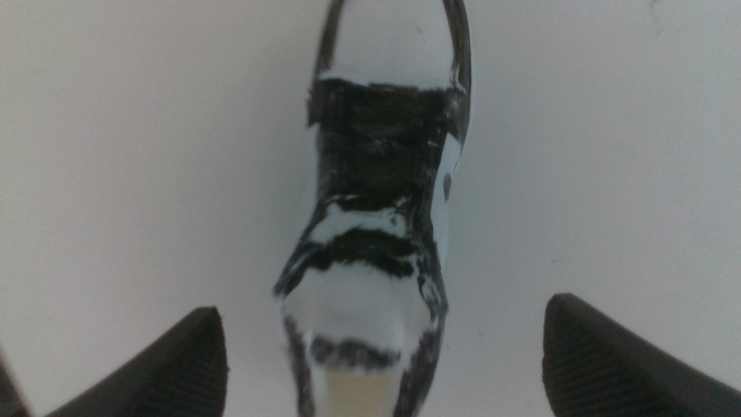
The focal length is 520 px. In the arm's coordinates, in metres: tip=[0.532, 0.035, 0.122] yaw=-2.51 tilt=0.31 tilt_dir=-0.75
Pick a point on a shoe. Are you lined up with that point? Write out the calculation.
Shoe: pixel (376, 220)
Going straight down, the gripper lands at: (390, 317)
Offset right in the picture ≈ -0.003 m
Offset up in the picture ≈ 0.026 m
Picture right, in the arm's axes = (cos(yaw), sin(yaw)) = (cos(-2.51), sin(-2.51)) = (-0.807, -0.590)
Picture up, in the arm's axes = (-sin(yaw), cos(yaw)) = (0.590, -0.807)
Move = offset right × picture right + offset up × picture up = -0.003 × (-0.807, -0.590) + 0.026 × (0.590, -0.807) = (0.018, -0.019) m
Target = tip + move = (0.532, 0.035) + (0.018, -0.019) = (0.550, 0.016) m
Length of the move = √(0.018² + (-0.019)²) = 0.026 m
Lined up (within 0.02 m)? 0.026 ≥ 0.02, so no
